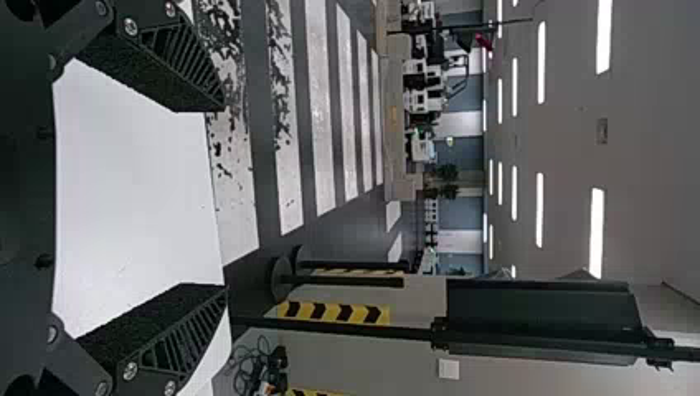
[request] depth from camera for the spot at pixel [567, 273]
Measure in m. Roughly is fine.
[reply] 4.6 metres
[request] What's the z-distance of the spot at pixel [395, 281] from the camera (m)? Roughly is fine.
[reply] 2.3 metres
[request] Say which is more distant from the camera: the spot at pixel [383, 150] or the spot at pixel [253, 33].
[reply] the spot at pixel [383, 150]
[request] At what distance from the camera does the spot at pixel [200, 18] appear (m)? Roughly is fine.
[reply] 1.8 metres
